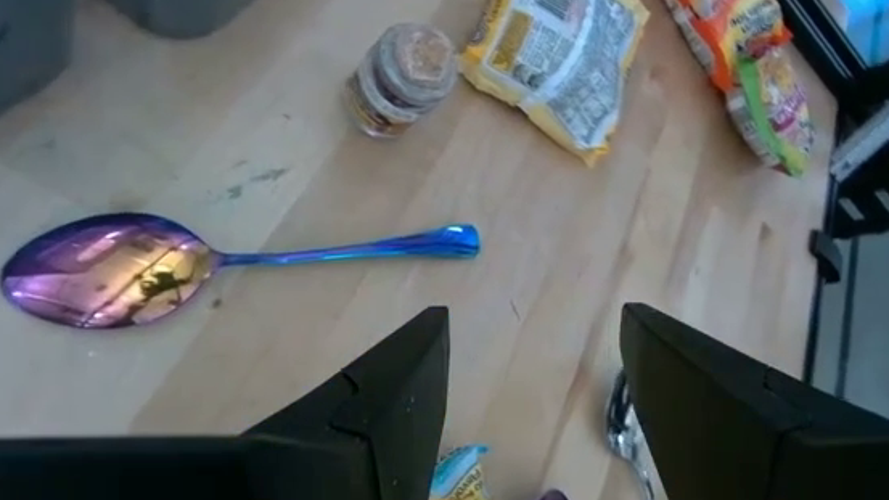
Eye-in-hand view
How close are the fingertips to the purple spoon at pixel x=110, y=272, distance-wise? around 17 cm
